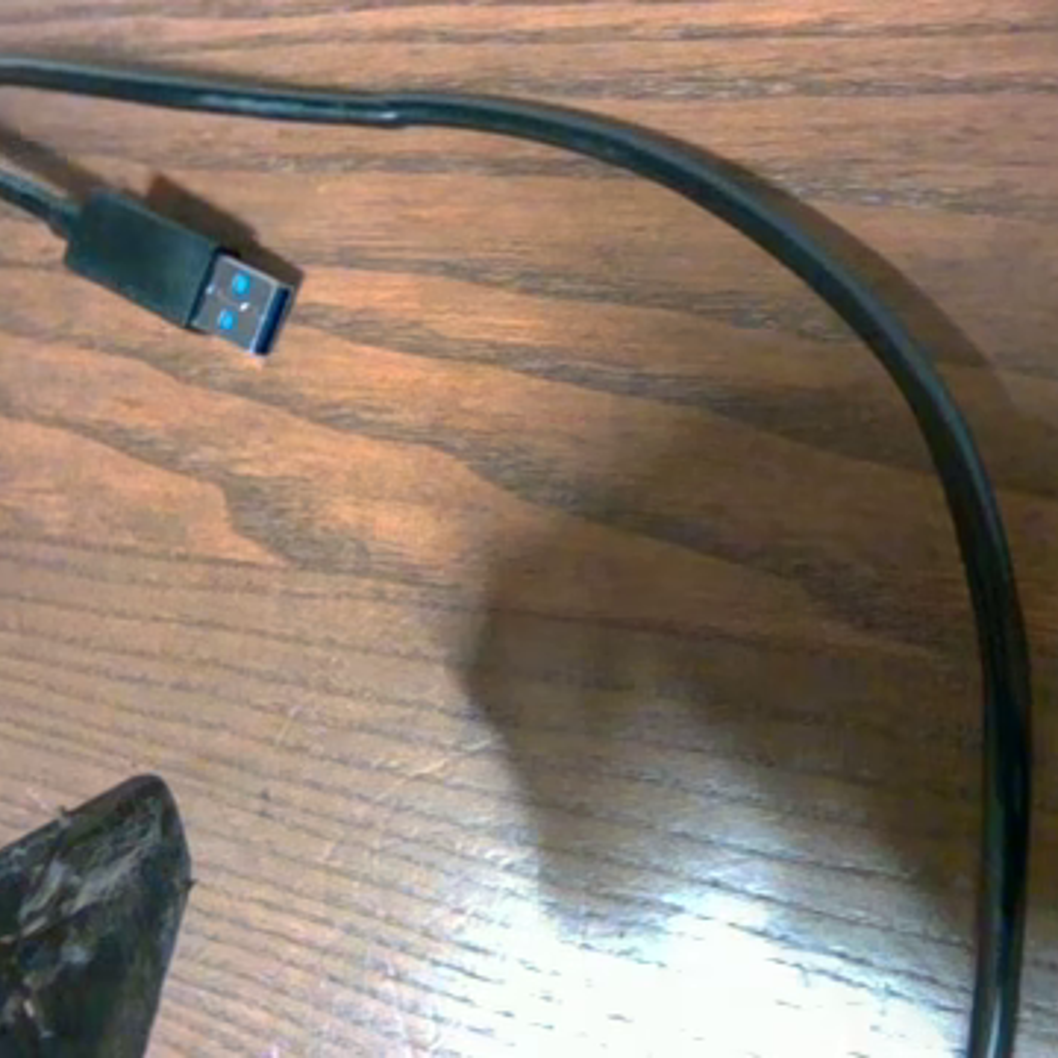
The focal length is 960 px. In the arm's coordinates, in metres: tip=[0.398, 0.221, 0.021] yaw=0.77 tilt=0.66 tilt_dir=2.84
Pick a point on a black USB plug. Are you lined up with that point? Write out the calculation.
Black USB plug: at (151, 260)
Where the gripper would land if lowered straight down: (700, 829)
Offset right in the image ~ -0.090 m
Offset up in the image ~ 0.086 m
Image right, in the arm's axes = (cos(yaw), sin(yaw)) = (cos(0.77), sin(0.77)) = (0.718, 0.696)
Image up, in the arm's axes = (-sin(yaw), cos(yaw)) = (-0.696, 0.718)
Move = offset right * image right + offset up * image up = -0.090 * (0.718, 0.696) + 0.086 * (-0.696, 0.718) = (-0.124, -0.001) m
Target = tip + move = (0.398, 0.221) + (-0.124, -0.001) = (0.274, 0.220) m
Distance to move = sqrt((-0.124)**2 + (-0.001)**2) = 0.124 m
Lined up (within 0.02 m)? 0.124 >= 0.02, so no
